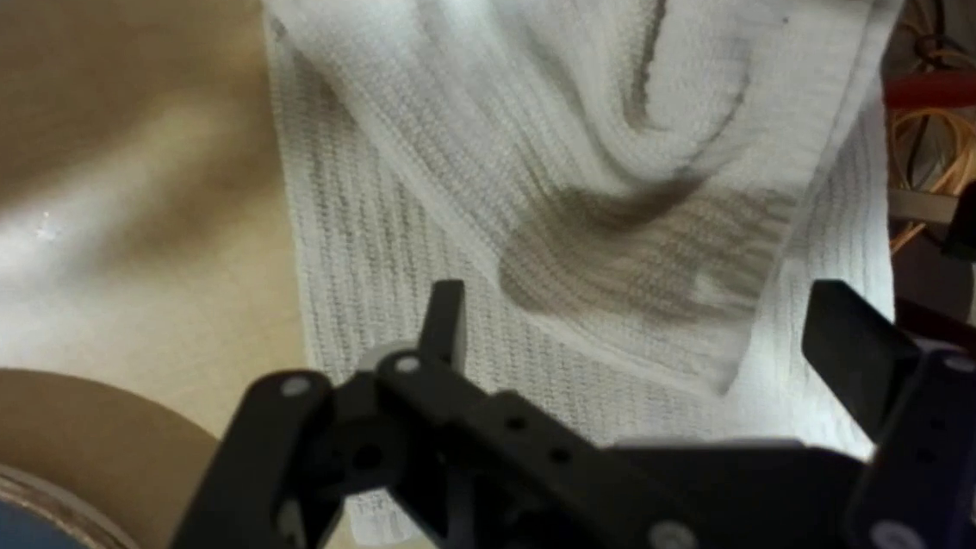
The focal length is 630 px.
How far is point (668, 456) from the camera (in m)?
0.094
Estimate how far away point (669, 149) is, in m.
0.187
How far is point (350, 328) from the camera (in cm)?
20.5
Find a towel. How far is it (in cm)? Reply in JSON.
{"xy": [552, 131], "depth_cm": 19.0}
